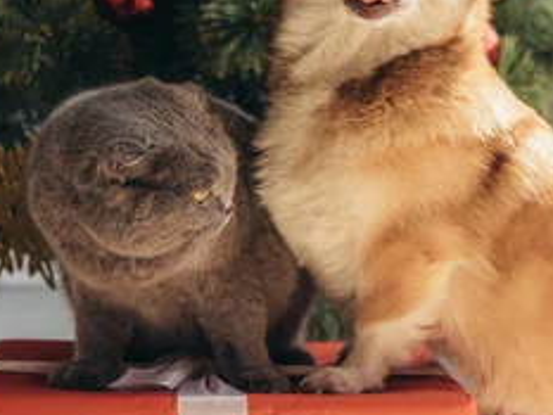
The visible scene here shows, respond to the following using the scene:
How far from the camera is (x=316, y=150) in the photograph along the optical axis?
128 cm

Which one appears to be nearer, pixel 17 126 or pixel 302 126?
pixel 302 126

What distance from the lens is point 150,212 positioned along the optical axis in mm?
1187

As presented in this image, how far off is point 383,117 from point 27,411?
1.38 ft

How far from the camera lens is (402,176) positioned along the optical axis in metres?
1.26

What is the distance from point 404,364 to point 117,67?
739 mm

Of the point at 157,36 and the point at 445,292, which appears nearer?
the point at 445,292

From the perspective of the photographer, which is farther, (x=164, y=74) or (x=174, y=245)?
(x=164, y=74)

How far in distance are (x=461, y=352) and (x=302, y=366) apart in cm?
19

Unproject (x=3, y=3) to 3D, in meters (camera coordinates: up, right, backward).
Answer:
(0.27, -0.36, -1.83)

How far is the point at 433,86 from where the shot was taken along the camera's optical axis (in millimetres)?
1271

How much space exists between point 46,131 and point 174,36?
65 cm

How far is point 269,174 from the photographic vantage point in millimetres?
1317

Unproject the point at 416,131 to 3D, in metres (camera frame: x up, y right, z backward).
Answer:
(0.07, 0.13, -1.26)

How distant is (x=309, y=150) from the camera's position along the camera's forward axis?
1.29 metres

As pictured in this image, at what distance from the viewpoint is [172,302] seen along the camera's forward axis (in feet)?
4.33

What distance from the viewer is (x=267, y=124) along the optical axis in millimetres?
1342

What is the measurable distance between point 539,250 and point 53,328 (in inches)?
77.9

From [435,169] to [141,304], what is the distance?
317 millimetres

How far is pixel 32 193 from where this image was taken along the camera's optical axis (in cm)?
128

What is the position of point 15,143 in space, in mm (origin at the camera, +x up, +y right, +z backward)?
(94, -386, -2067)
